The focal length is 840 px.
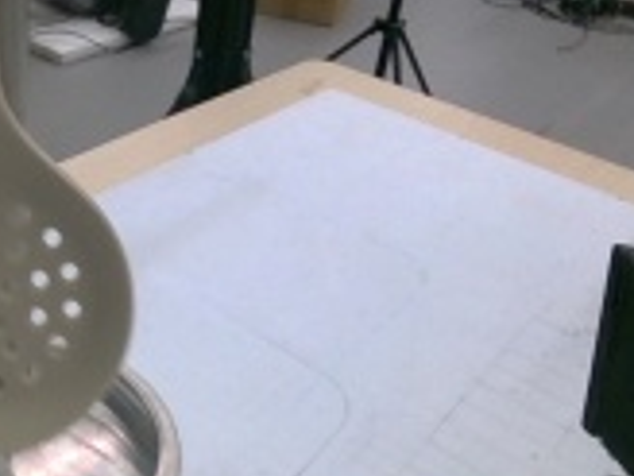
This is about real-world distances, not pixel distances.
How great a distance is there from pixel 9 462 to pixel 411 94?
0.578 metres

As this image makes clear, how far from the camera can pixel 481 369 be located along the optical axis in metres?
0.463

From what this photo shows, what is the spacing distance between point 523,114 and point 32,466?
2397 mm

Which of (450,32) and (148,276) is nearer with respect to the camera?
(148,276)

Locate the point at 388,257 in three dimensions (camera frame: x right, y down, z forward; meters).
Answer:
(0.042, 0.012, 0.540)

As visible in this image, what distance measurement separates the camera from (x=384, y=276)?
523mm

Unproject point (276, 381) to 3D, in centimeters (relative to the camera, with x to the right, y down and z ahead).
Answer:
(-2.2, 7.2, 42.3)

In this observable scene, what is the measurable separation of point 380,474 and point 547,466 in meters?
0.082

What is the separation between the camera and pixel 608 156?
2.423m

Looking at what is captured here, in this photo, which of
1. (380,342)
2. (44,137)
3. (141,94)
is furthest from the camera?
(141,94)

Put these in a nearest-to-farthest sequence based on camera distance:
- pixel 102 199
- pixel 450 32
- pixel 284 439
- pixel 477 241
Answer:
pixel 284 439 < pixel 102 199 < pixel 477 241 < pixel 450 32

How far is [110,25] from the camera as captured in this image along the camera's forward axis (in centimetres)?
256.4

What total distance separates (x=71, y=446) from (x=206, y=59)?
1.335m

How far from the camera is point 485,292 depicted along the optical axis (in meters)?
0.526

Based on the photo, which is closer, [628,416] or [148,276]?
[628,416]

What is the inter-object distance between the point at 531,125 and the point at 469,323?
2.110 m

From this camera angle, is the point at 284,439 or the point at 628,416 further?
the point at 284,439

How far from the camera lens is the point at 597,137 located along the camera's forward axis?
2516 millimetres

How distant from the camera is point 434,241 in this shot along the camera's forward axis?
1.857ft

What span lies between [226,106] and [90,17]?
6.745ft

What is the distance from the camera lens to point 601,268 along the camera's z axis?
0.576 metres

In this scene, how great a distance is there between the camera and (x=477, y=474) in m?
0.397

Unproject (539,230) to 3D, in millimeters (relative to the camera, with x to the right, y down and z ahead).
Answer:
(147, -5, 605)
